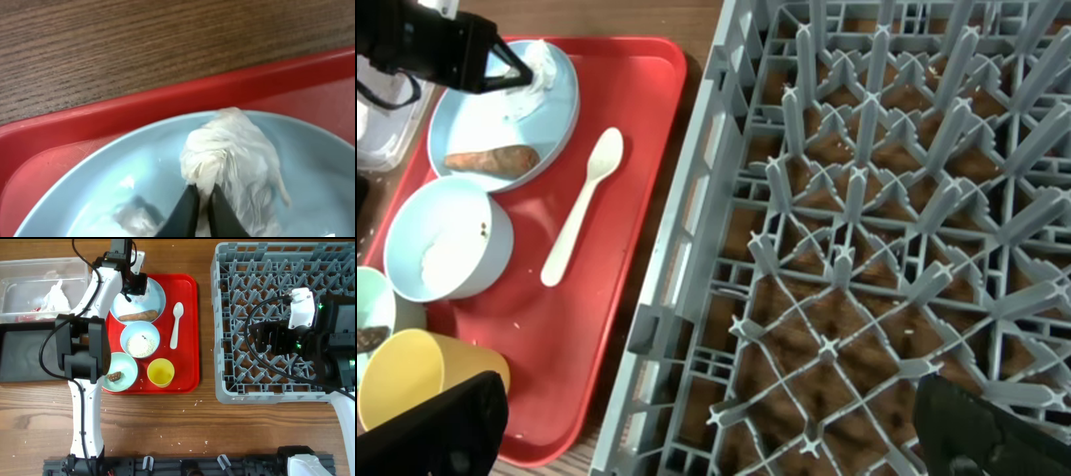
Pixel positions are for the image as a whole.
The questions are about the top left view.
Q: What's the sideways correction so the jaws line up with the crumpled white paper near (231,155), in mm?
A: 12 millimeters to the right
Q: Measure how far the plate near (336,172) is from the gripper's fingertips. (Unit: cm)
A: approx. 6.4 centimeters
